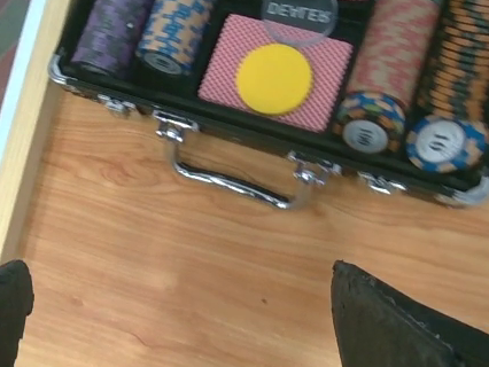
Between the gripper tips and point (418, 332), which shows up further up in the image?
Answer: the gripper tips
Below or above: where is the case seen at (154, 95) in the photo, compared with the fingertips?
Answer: above
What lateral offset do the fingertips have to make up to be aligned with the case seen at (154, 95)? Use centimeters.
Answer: left: 2.2cm
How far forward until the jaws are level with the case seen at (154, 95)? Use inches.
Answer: approximately 7.4in
